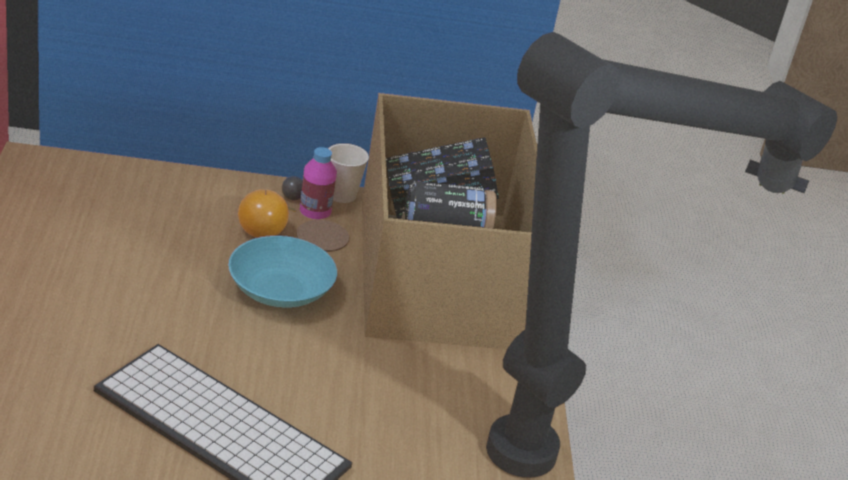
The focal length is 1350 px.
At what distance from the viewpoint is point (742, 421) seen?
3095mm

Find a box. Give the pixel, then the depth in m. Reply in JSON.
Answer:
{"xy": [441, 169], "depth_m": 2.186}

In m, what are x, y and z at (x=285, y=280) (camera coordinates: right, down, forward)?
(-0.222, 0.065, 2.164)

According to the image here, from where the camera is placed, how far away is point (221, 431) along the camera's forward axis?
1843 millimetres

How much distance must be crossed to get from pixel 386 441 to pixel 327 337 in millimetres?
235

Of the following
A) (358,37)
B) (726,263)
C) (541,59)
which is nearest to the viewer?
(541,59)

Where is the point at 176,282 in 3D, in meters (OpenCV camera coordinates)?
(-0.390, 0.067, 2.123)

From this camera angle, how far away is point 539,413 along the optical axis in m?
1.840

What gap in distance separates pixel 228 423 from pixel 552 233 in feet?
1.804

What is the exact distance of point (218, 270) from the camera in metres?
2.165

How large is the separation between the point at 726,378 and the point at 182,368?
167.6 cm

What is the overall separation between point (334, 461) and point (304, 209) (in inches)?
24.16

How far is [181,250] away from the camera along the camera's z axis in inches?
86.35

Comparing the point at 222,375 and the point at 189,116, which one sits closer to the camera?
the point at 222,375

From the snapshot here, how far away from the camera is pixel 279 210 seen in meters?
2.218

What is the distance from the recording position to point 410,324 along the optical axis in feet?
6.808

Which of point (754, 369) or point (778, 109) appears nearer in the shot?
point (778, 109)

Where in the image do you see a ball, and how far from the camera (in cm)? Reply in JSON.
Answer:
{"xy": [292, 187], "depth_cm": 233.4}

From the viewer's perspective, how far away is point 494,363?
208.0cm
